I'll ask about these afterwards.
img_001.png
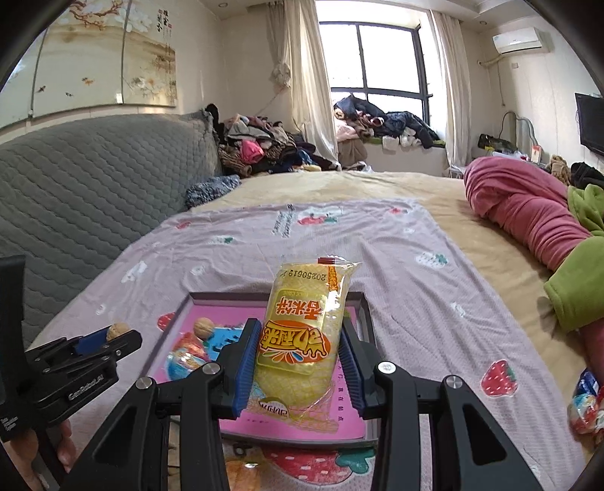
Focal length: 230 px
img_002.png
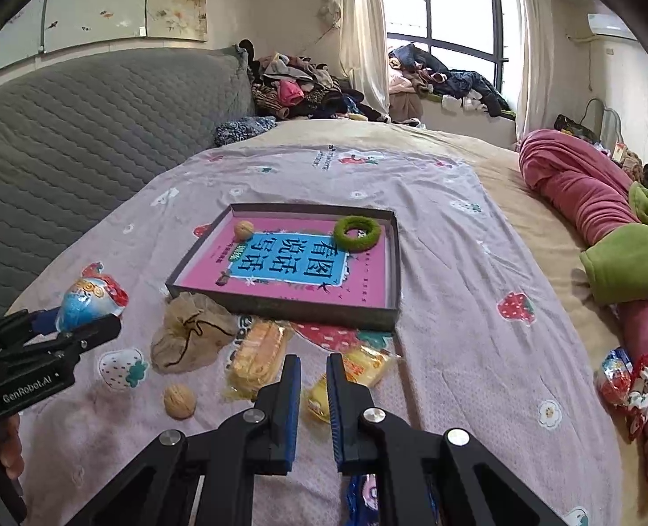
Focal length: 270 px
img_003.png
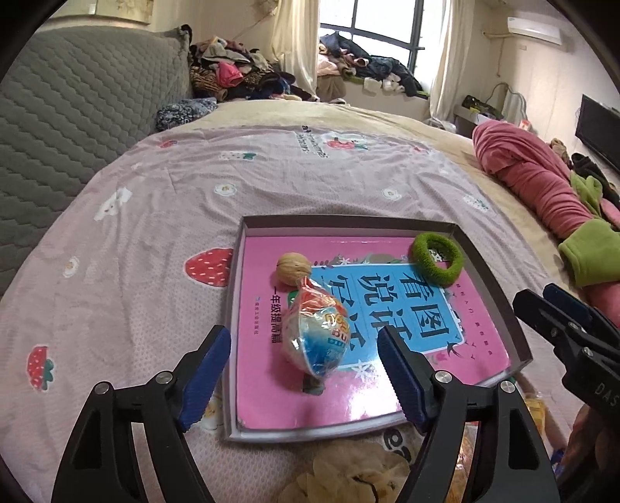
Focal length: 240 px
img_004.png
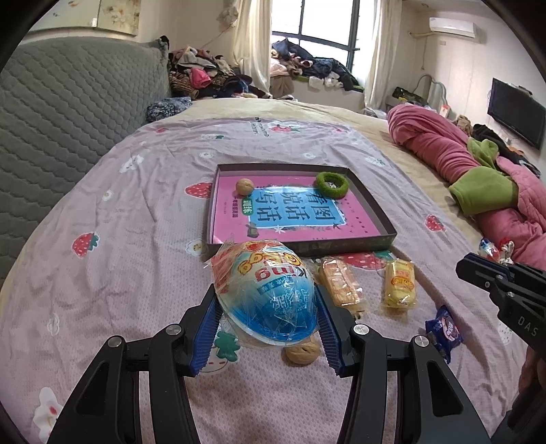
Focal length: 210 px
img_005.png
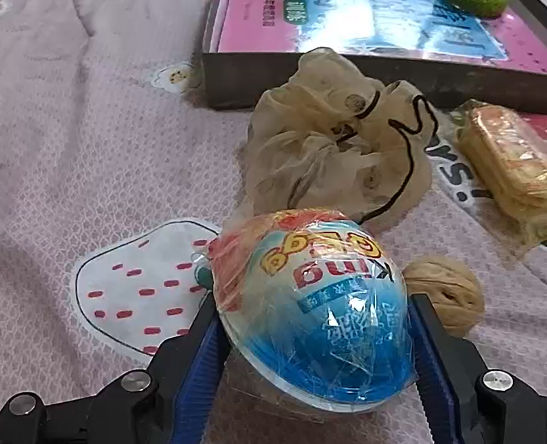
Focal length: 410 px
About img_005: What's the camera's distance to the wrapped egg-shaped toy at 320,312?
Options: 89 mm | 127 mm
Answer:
89 mm
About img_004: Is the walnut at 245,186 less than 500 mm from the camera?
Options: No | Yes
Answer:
Yes
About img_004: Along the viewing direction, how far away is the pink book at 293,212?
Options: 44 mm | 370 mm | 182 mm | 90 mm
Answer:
370 mm
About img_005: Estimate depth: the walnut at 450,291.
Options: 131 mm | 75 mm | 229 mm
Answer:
131 mm
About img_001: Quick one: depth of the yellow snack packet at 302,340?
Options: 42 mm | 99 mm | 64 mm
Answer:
99 mm
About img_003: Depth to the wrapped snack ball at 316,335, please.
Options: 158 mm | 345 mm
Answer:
158 mm
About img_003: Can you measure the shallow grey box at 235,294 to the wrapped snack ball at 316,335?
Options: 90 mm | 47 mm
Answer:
90 mm
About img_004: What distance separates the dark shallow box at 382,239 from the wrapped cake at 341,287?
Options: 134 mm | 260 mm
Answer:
134 mm
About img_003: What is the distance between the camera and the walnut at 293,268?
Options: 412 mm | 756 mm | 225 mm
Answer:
225 mm
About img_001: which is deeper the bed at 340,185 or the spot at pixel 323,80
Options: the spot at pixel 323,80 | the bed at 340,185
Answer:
the spot at pixel 323,80
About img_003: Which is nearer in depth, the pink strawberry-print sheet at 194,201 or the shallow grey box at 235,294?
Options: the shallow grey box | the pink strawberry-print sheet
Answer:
the shallow grey box
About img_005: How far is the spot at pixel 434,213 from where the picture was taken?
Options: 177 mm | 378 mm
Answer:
177 mm
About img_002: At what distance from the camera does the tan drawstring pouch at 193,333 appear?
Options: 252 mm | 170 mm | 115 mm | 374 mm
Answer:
252 mm
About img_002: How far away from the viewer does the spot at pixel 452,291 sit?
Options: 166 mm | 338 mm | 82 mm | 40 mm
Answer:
338 mm
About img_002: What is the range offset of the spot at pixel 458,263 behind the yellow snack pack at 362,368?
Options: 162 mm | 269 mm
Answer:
162 mm
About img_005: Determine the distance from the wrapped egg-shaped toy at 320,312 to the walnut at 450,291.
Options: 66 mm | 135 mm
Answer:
66 mm
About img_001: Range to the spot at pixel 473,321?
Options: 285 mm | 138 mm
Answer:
285 mm
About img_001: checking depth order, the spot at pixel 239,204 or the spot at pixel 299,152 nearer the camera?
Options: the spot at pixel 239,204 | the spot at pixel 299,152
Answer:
the spot at pixel 239,204
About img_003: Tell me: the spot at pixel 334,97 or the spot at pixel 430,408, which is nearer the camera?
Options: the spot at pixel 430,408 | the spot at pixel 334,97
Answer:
the spot at pixel 430,408
